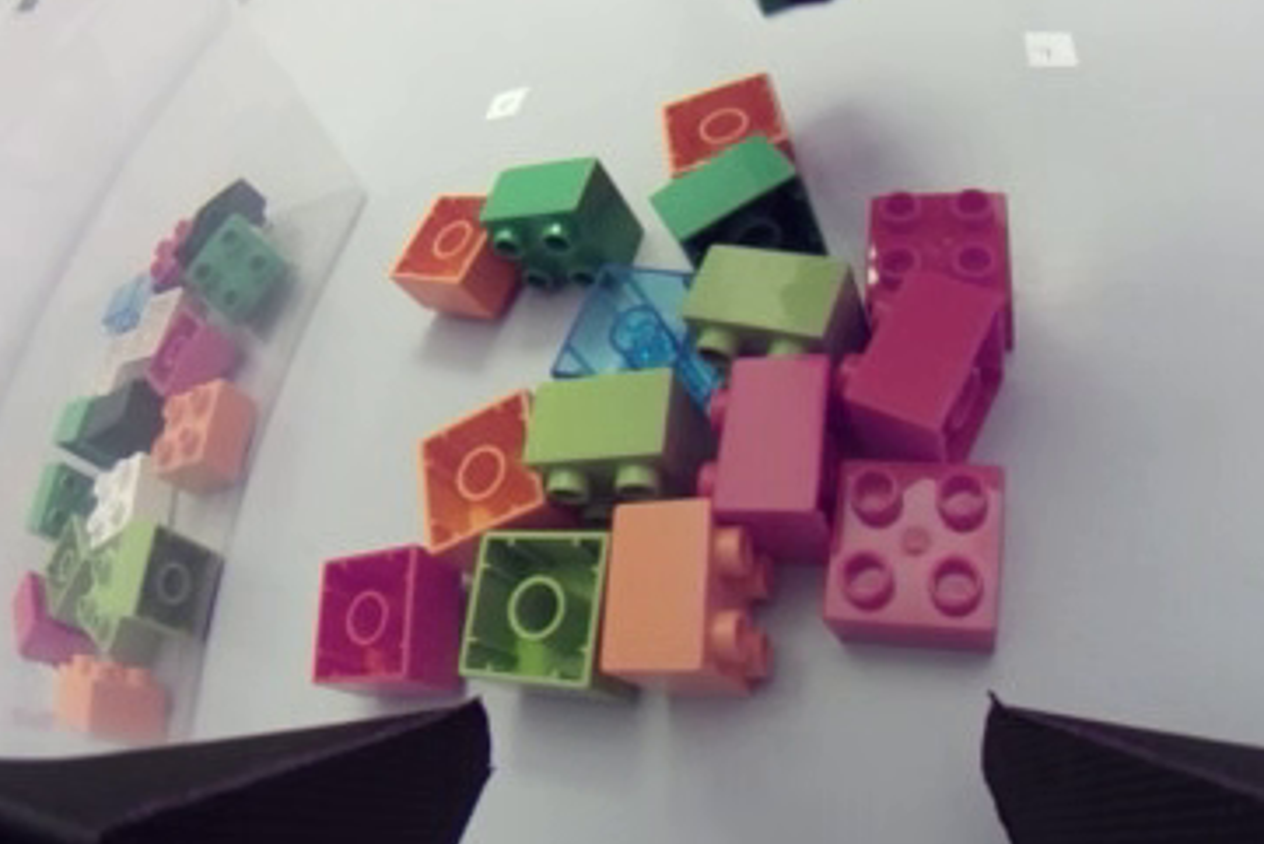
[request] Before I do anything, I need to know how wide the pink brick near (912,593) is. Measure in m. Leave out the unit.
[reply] 0.029
